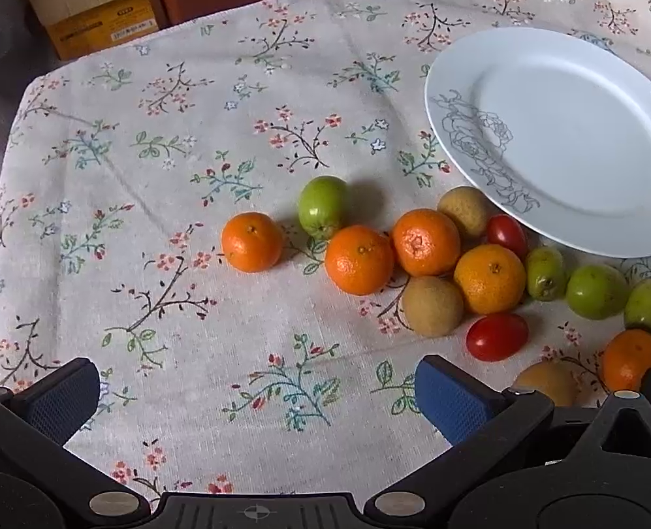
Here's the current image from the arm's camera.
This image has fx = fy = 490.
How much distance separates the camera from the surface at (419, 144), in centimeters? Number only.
28.9
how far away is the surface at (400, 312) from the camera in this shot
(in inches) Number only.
9.2
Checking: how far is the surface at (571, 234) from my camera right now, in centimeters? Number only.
23.6
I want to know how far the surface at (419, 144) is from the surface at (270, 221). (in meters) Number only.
0.113
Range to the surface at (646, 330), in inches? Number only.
8.0
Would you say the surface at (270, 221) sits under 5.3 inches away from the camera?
No.
